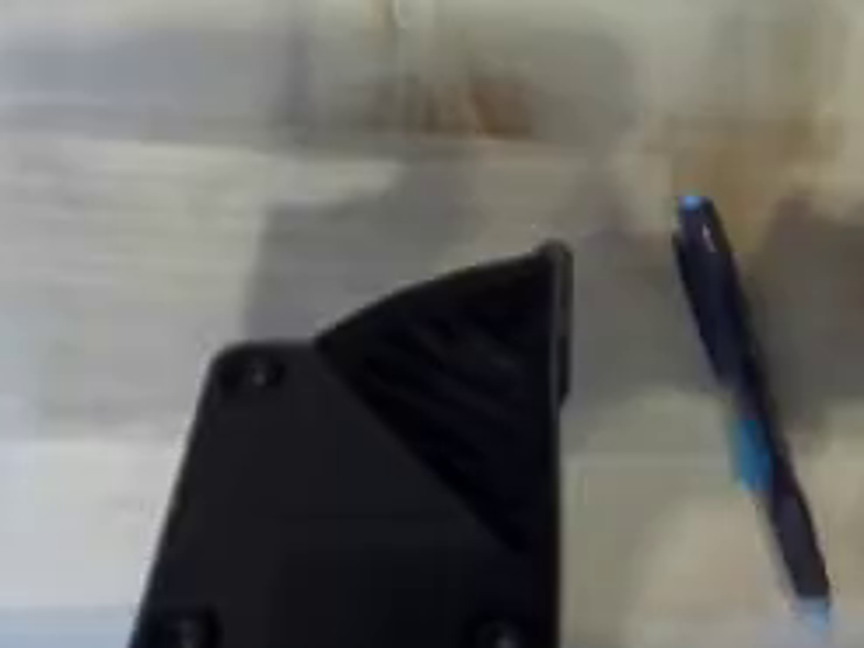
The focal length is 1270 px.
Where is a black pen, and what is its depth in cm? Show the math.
Location: (746, 397)
Edge pixels: (687, 199), (812, 619)
Apparent span = √((812 - 687)² + (619 - 199)²) = 438 px
True span ≈ 13.5 cm
Depth = focal length · true span / apparent span = 1270 · 13.5 / 438 = 39.1 cm
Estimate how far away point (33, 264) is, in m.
0.342
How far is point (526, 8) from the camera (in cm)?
37.5
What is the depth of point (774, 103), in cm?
39.2
